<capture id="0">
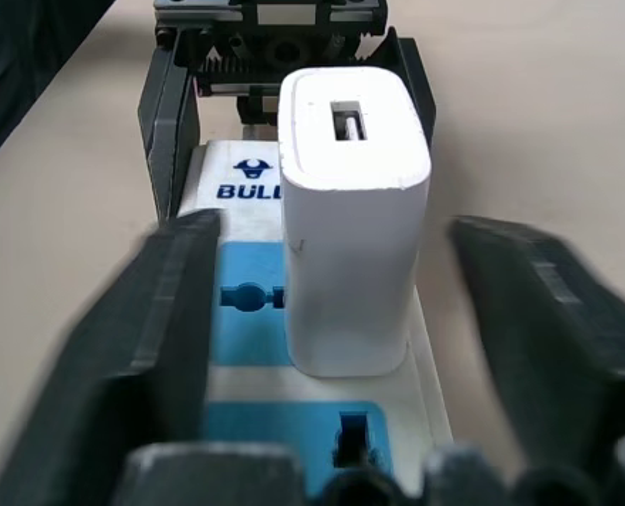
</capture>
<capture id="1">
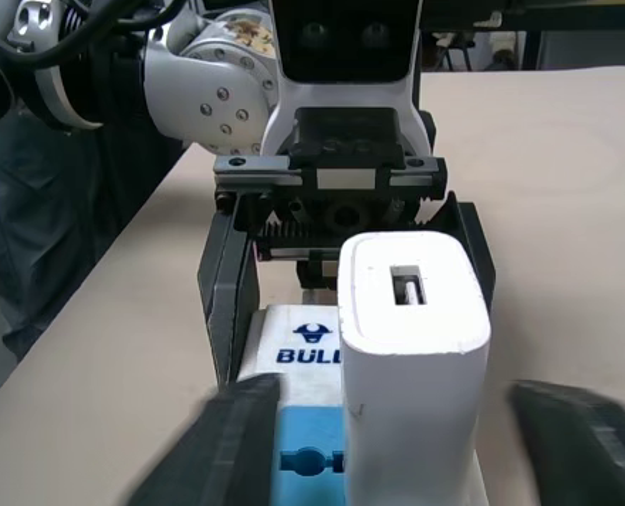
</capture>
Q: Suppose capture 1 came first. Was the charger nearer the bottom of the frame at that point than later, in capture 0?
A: Yes
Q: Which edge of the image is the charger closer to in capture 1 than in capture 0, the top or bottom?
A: Bottom
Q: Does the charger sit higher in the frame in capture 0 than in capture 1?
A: Yes
